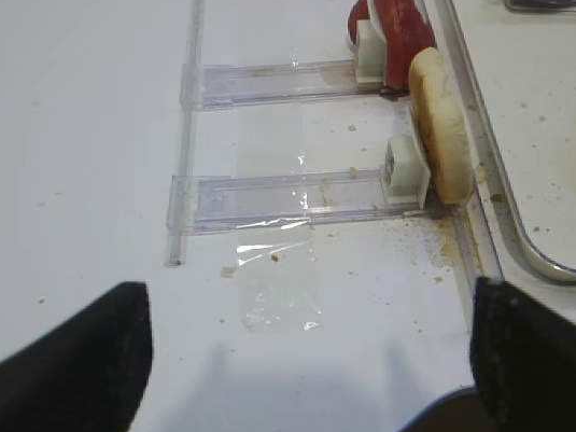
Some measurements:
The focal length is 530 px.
In terms of distance to the camera, between the spot at (66, 357) and the spot at (128, 181) the larger belongs to the spot at (128, 181).
In terms of distance to the camera, between the spot at (78, 367) and the spot at (485, 191) the larger belongs to the spot at (485, 191).
In terms of distance to the camera, between the spot at (457, 267) and the spot at (19, 101) the larger belongs to the spot at (19, 101).
Looking through the camera, the spot at (541, 137) is about 13 inches away.
From the spot at (19, 101) to the spot at (128, 181) it is 5 inches.
